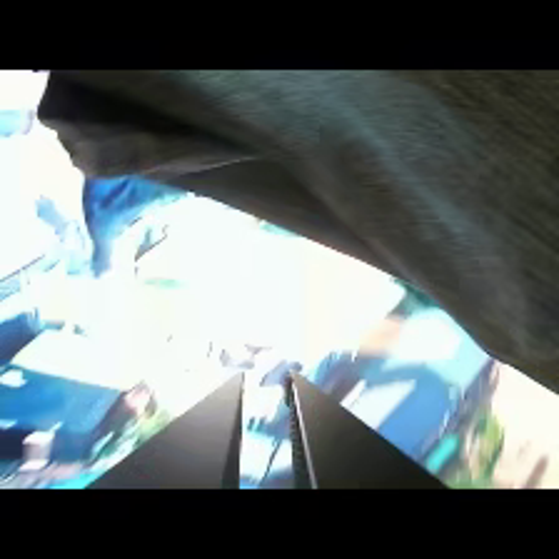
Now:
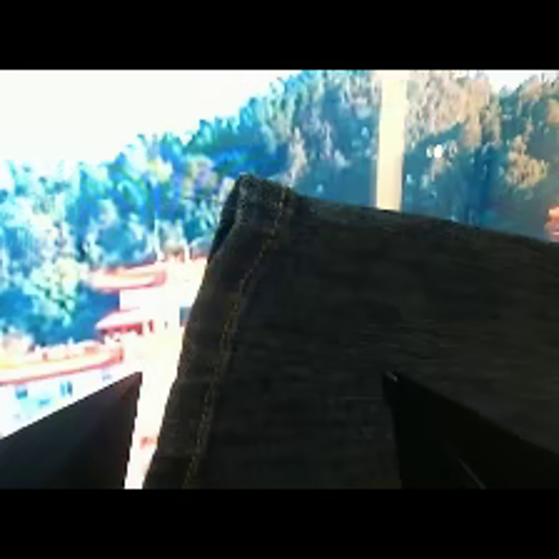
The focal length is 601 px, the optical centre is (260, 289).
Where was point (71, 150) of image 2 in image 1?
out of view
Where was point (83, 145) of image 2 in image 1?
out of view
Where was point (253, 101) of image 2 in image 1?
out of view
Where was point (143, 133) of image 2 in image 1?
out of view
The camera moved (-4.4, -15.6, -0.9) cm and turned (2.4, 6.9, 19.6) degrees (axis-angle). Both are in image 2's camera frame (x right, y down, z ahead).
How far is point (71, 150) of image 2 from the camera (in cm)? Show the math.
Same point in image 1: out of view, so can't triangulate
Depth by eye ≈ 18.0 cm
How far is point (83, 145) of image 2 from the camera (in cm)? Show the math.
Same point in image 1: out of view, so can't triangulate
Depth by eye ≈ 18.2 cm
